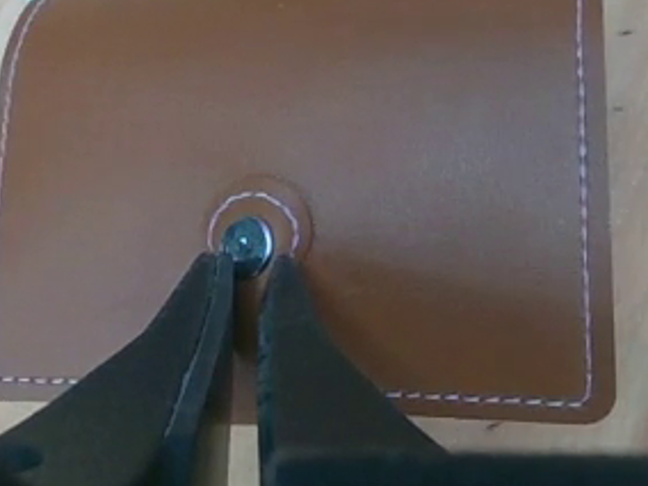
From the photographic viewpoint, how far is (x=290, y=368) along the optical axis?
10.0 cm

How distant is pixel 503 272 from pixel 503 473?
0.12 meters

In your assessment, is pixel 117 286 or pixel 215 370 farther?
pixel 117 286

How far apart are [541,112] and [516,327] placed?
33 mm

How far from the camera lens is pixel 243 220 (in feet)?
0.51

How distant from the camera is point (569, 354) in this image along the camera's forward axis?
153 mm

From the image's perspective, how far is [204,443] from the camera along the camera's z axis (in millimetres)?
88

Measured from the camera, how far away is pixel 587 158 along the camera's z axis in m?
0.15

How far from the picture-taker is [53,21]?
16.6cm

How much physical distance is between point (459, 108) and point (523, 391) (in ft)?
0.15

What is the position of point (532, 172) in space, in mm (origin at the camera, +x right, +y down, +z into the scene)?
(32, -11, 151)

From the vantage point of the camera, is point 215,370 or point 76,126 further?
point 76,126

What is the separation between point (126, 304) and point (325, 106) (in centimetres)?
4.6

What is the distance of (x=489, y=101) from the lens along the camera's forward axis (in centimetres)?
15.2

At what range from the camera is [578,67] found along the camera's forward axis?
150 mm

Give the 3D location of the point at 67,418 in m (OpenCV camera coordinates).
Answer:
(-0.023, 0.015, 0.087)

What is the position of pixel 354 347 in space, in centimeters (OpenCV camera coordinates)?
(0.5, 1.6, 15.7)

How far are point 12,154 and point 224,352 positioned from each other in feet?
0.25

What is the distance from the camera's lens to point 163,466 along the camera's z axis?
0.245ft

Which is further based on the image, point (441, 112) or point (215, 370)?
point (441, 112)

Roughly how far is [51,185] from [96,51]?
0.94 inches
